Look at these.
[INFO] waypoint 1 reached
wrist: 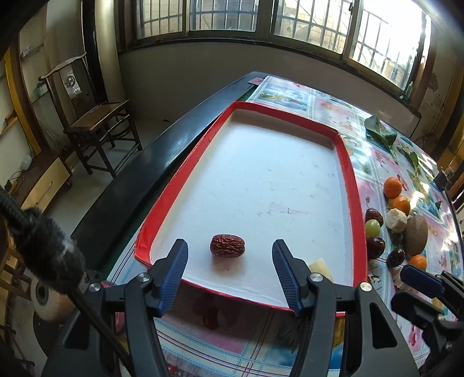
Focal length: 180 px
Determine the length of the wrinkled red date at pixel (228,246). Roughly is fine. 0.03 metres
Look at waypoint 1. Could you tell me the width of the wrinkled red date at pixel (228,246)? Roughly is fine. 0.02 metres
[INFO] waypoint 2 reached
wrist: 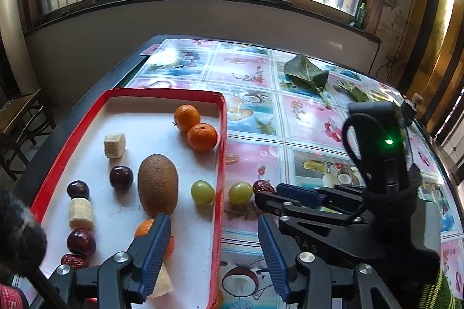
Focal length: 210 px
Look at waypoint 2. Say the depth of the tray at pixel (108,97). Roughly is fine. 0.30 metres
